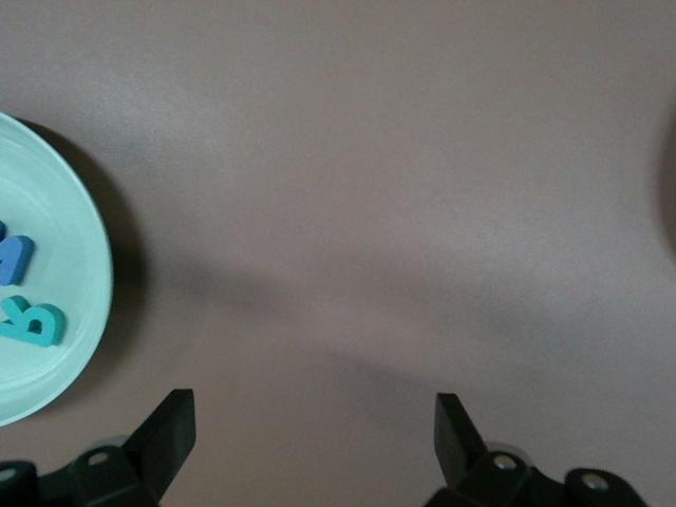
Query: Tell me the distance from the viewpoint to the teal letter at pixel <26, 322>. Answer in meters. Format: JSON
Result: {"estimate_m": 0.254}
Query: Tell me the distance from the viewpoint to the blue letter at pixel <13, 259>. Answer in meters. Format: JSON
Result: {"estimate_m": 0.248}
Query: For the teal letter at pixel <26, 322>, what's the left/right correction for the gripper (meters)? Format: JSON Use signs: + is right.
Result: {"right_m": -0.187}
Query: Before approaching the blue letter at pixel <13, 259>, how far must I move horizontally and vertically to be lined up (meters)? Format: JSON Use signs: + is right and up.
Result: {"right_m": -0.191, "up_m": 0.054}
